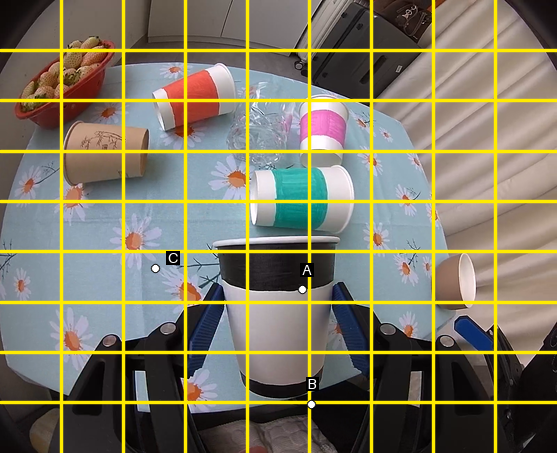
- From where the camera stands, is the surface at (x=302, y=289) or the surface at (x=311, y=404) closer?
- The surface at (x=302, y=289)
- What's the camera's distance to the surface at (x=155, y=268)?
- 17.8 cm
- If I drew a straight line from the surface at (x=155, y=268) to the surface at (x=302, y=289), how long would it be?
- 15.2 cm
